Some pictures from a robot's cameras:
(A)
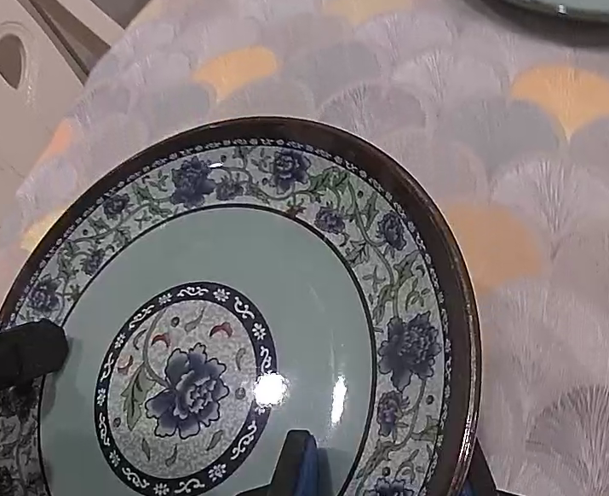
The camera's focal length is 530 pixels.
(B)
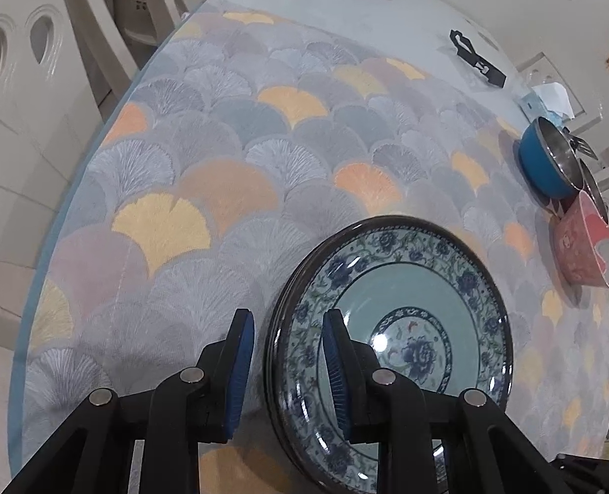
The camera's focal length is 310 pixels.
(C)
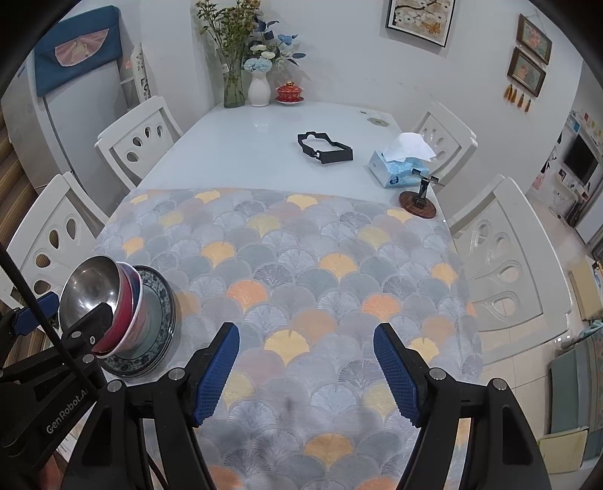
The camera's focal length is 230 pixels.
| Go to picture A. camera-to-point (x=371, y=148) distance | 15 cm. |
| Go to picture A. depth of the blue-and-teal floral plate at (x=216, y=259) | 17 cm. |
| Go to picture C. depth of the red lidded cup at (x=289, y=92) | 72 cm. |
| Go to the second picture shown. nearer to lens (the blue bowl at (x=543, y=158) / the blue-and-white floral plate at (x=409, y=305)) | The blue-and-white floral plate. |
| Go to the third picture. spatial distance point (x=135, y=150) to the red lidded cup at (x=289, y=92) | 61 cm. |
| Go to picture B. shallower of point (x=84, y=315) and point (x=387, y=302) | Point (x=84, y=315). |
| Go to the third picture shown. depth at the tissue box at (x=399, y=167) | 46 cm. |
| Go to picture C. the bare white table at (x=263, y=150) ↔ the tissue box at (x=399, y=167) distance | 35 cm. |
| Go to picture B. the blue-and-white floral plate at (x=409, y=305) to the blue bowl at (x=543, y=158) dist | 30 cm. |
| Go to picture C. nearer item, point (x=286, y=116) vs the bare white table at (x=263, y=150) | The bare white table at (x=263, y=150). |
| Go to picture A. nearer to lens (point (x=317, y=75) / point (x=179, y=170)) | Point (x=179, y=170). |
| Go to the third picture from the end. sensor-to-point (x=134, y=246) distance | 19 cm. |
